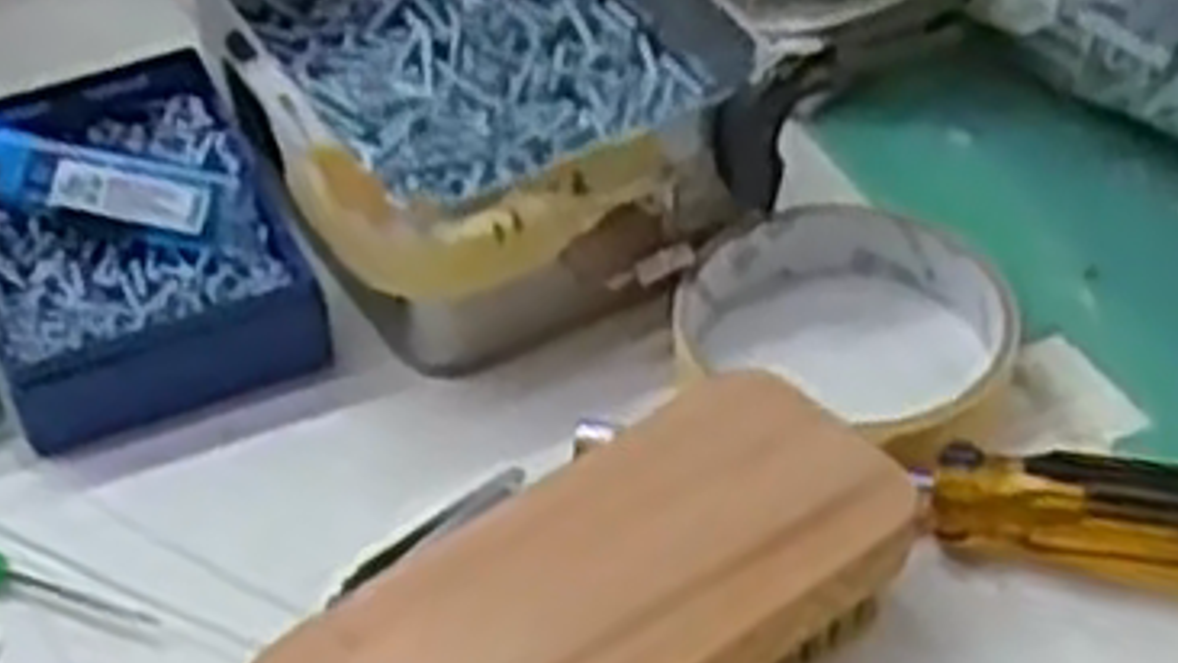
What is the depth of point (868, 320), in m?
0.494
